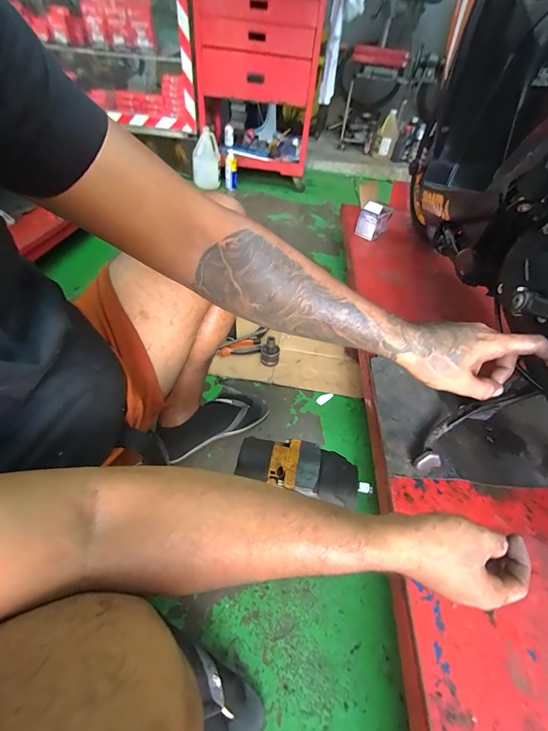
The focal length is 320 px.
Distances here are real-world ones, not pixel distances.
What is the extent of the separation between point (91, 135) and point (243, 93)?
6.439ft

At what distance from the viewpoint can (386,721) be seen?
1.415 ft

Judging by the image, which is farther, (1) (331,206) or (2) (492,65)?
(1) (331,206)

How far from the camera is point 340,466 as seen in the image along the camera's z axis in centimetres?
40.2

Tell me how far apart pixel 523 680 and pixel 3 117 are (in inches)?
27.54

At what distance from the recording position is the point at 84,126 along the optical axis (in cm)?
22.5

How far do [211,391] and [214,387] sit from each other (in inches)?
0.60

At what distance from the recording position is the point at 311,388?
2.781 ft

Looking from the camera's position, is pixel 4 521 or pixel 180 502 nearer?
pixel 4 521

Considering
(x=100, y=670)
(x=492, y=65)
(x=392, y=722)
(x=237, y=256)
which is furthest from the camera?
(x=492, y=65)

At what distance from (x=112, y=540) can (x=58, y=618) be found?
0.04 metres

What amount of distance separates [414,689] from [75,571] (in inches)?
15.81

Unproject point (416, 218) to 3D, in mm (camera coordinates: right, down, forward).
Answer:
(567, -586, 1282)

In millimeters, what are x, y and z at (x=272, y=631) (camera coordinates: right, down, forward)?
(-2, 405, 491)

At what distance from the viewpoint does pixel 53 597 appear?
0.18 meters

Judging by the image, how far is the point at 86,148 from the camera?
0.749ft

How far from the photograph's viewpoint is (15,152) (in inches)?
8.31

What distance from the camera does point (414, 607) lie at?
1.328 feet

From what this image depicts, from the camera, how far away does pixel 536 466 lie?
56.8 cm

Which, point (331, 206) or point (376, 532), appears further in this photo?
point (331, 206)

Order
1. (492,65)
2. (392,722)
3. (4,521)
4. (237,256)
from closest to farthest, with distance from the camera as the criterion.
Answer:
(4,521) → (237,256) → (392,722) → (492,65)

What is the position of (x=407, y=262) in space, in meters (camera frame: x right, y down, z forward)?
(0.499, -0.387, 1.207)

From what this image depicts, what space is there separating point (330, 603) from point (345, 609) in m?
0.03
